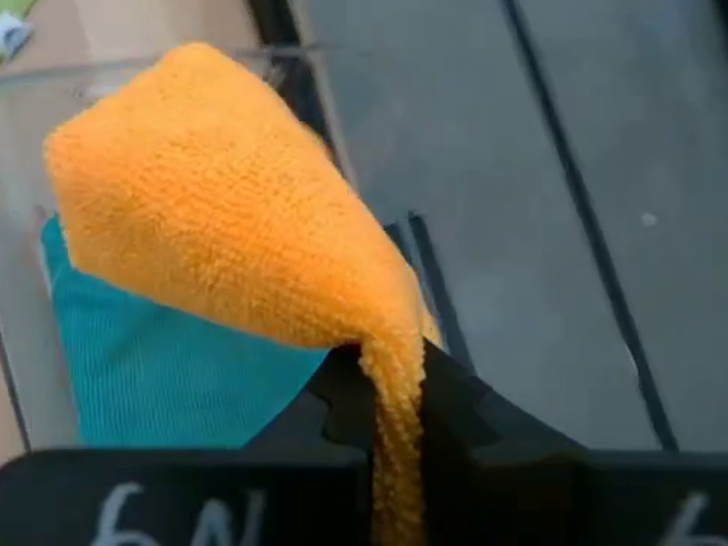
In this picture, how far from the camera is the spot at pixel 452,222 in feet? Roughly is fine.
=> Approximately 5ft.
depth from camera for the spot at pixel 511,28
[feet] Roughly is fine.
=> Approximately 5ft.
Let me know the depth of the spot at pixel 727,396. [feet] Roughly is fine.
=> Approximately 6ft.
is the spot at pixel 301,32 nearer to camera compared to the spot at pixel 636,99
=> Yes.
